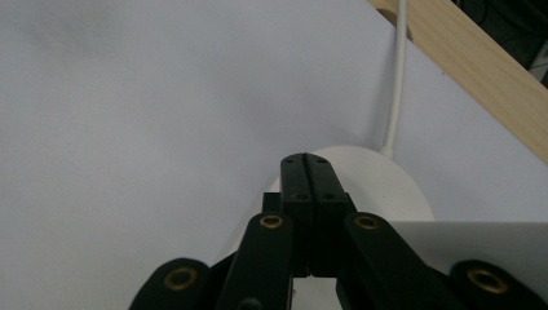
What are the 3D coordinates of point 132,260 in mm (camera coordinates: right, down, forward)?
(-73, 54, 144)

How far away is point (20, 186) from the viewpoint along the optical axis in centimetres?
14.1

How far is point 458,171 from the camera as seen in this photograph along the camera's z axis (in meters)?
0.20

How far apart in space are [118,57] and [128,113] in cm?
3.6

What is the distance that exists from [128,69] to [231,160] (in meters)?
0.08

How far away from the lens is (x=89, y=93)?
0.16 meters

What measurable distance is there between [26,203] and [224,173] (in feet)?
0.32

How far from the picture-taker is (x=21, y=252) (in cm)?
13.5

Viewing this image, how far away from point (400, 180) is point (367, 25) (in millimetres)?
124

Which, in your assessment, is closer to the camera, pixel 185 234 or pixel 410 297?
pixel 410 297

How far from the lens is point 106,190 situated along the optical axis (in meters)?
0.15

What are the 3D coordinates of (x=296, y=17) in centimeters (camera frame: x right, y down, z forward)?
(1.6, -9.8, 19.9)

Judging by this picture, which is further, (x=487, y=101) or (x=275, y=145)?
(x=487, y=101)

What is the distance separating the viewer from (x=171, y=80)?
0.17m

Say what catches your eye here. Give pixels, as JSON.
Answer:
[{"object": "white cord", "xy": [397, 78]}]

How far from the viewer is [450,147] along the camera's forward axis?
202mm

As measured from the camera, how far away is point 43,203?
0.463 ft

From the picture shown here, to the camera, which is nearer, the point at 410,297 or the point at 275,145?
the point at 410,297
